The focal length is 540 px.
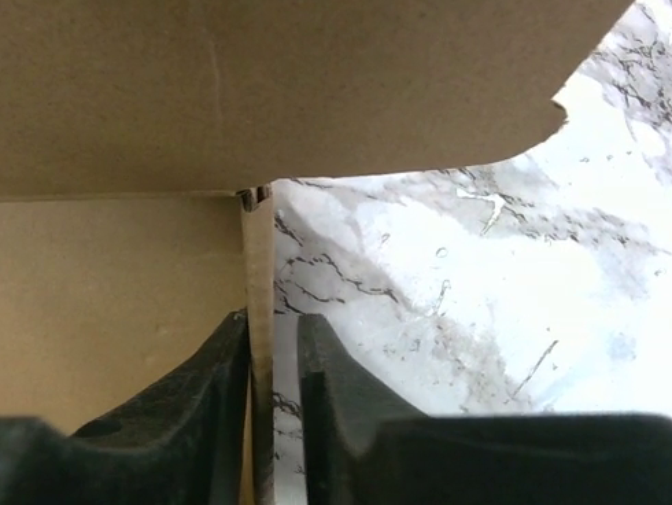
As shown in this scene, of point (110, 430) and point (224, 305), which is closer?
point (110, 430)

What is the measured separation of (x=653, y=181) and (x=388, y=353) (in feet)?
0.328

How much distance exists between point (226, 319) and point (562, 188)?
0.114m

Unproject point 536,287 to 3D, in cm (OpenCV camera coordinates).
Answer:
(6.4, 1.1, 17.7)

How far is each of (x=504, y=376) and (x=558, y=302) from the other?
30 mm

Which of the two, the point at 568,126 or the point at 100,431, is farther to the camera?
the point at 568,126

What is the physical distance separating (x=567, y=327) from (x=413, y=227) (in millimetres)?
59

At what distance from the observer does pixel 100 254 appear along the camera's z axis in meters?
0.163

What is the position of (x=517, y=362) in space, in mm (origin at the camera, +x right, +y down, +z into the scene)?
(58, 36, 178)

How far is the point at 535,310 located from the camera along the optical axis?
0.177m

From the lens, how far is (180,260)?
165mm

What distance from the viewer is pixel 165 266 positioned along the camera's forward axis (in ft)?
0.542

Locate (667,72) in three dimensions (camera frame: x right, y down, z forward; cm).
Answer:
(10.4, -5.7, 17.6)

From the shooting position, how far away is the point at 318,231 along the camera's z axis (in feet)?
0.571

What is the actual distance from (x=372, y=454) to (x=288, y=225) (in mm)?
140

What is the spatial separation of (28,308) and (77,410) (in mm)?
36

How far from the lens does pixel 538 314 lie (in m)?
0.177

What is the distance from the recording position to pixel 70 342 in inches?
6.46

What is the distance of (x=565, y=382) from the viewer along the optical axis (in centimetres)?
17.9

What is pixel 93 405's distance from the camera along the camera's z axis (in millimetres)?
167

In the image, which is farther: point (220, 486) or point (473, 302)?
point (473, 302)
